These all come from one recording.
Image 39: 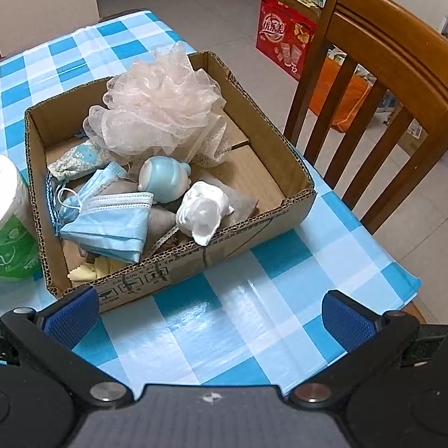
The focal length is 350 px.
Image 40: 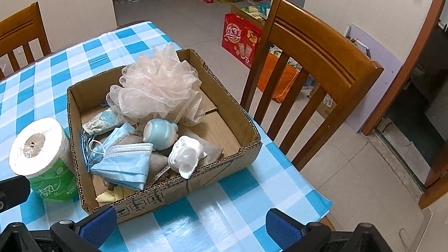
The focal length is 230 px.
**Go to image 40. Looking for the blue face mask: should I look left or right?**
Left

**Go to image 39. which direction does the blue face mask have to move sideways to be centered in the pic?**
Right

